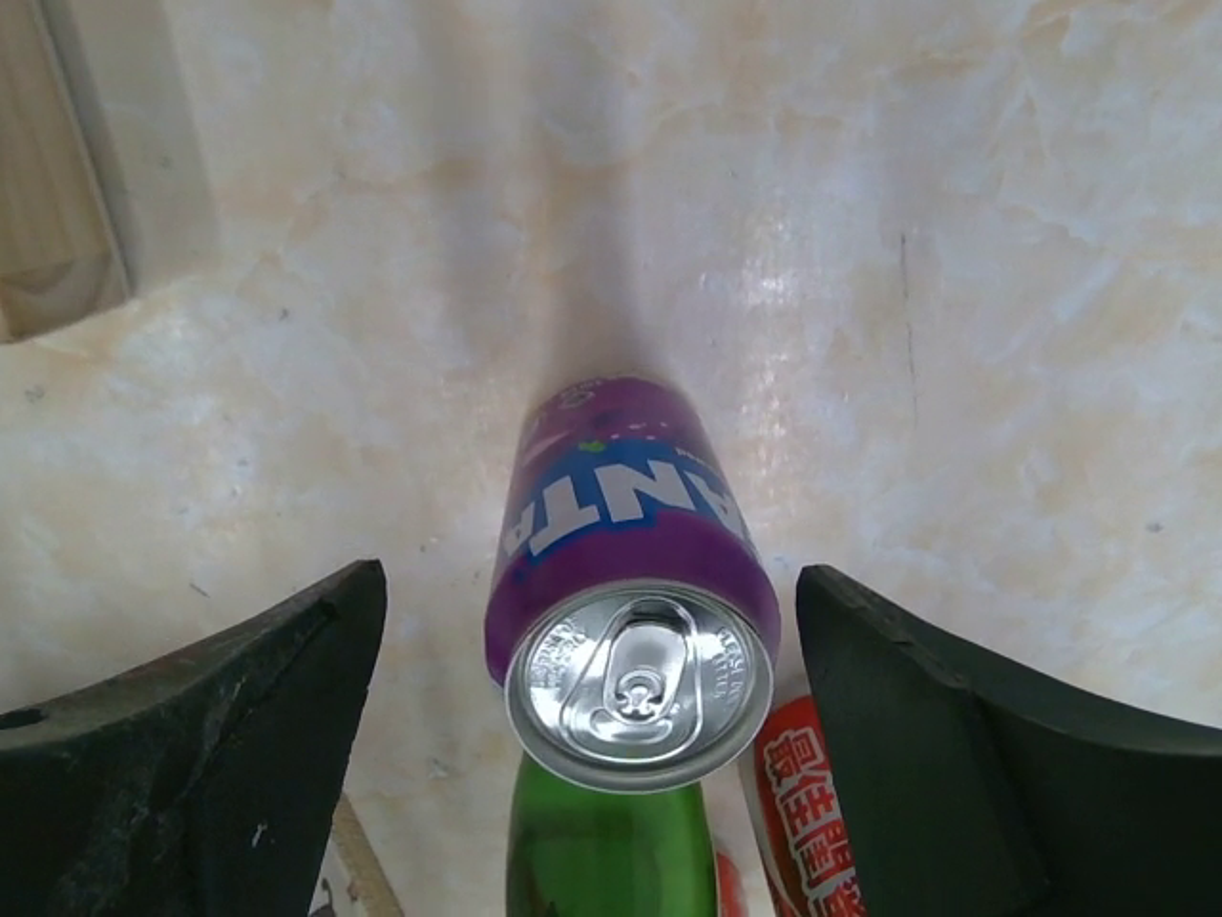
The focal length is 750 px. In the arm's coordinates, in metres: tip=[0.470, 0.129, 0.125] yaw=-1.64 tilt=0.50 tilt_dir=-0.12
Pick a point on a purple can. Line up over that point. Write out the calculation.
Purple can: pixel (634, 619)
Going straight down, the gripper lands at: (592, 566)
Offset right in the image ~ 0.009 m
Offset up in the image ~ -0.008 m
Image right, in the arm's axes = (cos(yaw), sin(yaw)) = (cos(-1.64), sin(-1.64)) = (-0.069, -0.998)
Image up, in the arm's axes = (-sin(yaw), cos(yaw)) = (0.998, -0.069)
Move = offset right * image right + offset up * image up = 0.009 * (-0.069, -0.998) + (-0.008) * (0.998, -0.069) = (-0.009, -0.008) m
Goal = tip + move = (0.470, 0.129) + (-0.009, -0.008) = (0.461, 0.121) m
Distance to move = sqrt((-0.009)**2 + (-0.008)**2) = 0.012 m
Lined up to begin with (within 0.02 m)? 0.012 < 0.02, so yes
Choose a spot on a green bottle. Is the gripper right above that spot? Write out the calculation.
Green bottle: pixel (592, 854)
Going straight down, the gripper lands at: (592, 566)
Offset right in the image ~ 0.001 m
Offset up in the image ~ -0.110 m
Image right, in the arm's axes = (cos(yaw), sin(yaw)) = (cos(-1.64), sin(-1.64)) = (-0.069, -0.998)
Image up, in the arm's axes = (-sin(yaw), cos(yaw)) = (0.998, -0.069)
Move = offset right * image right + offset up * image up = 0.001 * (-0.069, -0.998) + (-0.110) * (0.998, -0.069) = (-0.110, 0.007) m
Goal = tip + move = (0.470, 0.129) + (-0.110, 0.007) = (0.360, 0.136) m
Distance to move = sqrt((-0.110)**2 + 0.007**2) = 0.110 m
Lined up (within 0.02 m)? 0.110 >= 0.02, so no
